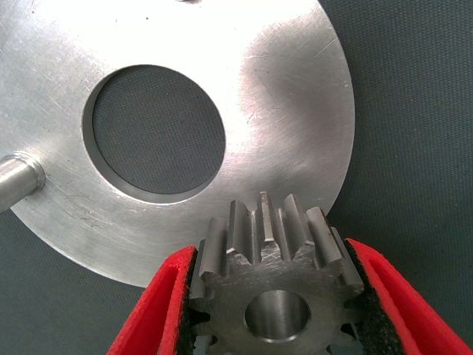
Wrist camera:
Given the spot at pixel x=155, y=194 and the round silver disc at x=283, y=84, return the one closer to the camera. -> The round silver disc at x=283, y=84
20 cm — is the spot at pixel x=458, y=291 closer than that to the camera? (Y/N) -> Y
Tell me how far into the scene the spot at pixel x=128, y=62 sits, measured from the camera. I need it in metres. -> Approximately 0.103 m
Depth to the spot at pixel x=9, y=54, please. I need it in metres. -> Approximately 0.105 m
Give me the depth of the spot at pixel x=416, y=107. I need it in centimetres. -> Approximately 10.9 cm
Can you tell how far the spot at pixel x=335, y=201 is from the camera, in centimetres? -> Approximately 12.5 cm
